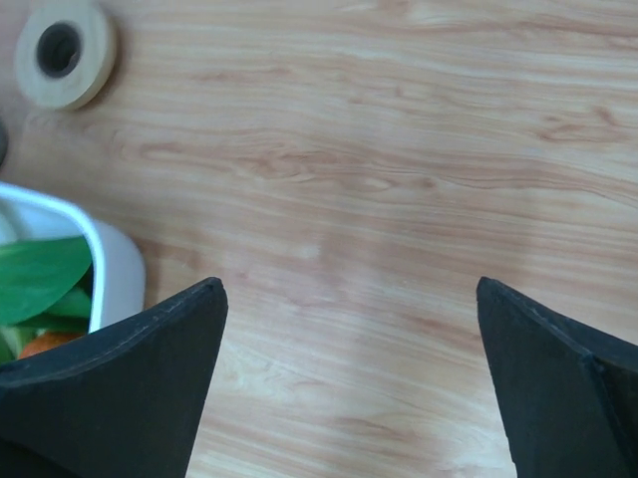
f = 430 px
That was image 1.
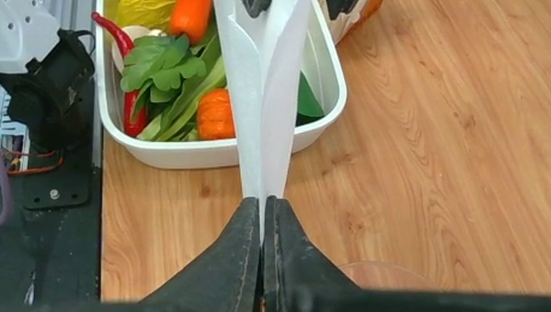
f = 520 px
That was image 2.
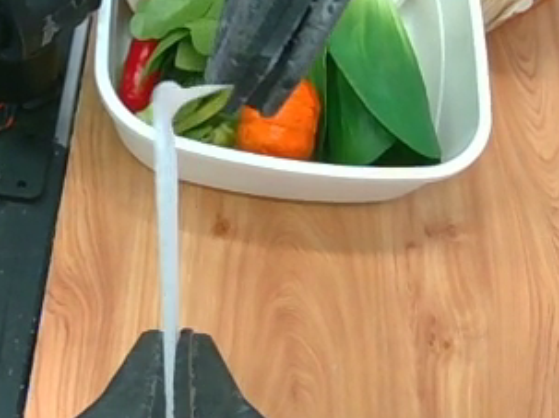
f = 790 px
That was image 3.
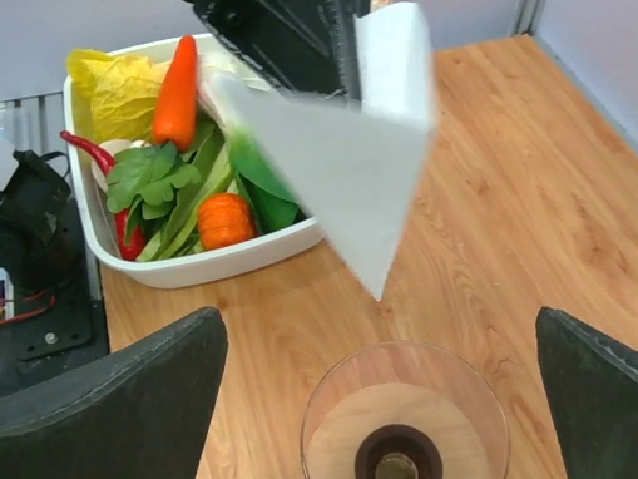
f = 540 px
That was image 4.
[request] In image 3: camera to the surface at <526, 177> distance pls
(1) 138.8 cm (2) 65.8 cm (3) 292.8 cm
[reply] (2)
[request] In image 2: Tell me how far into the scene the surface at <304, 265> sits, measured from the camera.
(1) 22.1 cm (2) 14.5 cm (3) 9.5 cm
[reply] (3)
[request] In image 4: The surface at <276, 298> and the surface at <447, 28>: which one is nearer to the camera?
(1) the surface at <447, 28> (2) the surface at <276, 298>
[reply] (2)
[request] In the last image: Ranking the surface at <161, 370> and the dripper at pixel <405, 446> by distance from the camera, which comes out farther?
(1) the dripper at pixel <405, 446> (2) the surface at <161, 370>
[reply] (1)
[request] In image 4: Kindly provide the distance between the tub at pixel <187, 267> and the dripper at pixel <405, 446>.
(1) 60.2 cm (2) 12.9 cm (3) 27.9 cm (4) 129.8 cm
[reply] (3)
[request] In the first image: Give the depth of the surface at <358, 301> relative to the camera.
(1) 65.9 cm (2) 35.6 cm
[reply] (2)
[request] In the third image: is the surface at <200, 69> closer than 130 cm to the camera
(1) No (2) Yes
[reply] (2)
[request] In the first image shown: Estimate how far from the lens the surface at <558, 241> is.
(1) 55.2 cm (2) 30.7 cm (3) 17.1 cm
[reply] (2)
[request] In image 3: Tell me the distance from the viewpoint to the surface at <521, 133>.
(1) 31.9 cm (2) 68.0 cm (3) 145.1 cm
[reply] (2)
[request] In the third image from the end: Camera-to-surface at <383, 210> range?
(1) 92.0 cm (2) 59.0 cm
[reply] (2)
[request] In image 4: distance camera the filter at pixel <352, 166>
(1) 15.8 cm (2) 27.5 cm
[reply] (1)
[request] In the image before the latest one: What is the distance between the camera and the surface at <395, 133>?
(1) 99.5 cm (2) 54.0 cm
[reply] (2)
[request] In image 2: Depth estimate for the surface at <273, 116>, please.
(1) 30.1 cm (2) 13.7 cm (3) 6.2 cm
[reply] (2)
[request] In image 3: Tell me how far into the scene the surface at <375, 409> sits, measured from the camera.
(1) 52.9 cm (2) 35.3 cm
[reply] (1)
